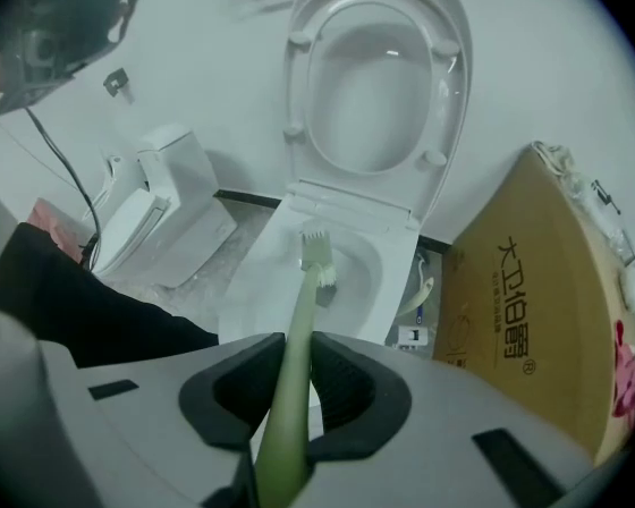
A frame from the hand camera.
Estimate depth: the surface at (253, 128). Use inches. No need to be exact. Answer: about 25 in
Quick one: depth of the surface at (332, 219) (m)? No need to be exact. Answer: about 0.44 m
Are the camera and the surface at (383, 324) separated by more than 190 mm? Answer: yes
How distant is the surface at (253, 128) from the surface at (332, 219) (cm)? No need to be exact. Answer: about 61 cm
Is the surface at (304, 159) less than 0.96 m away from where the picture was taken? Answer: yes
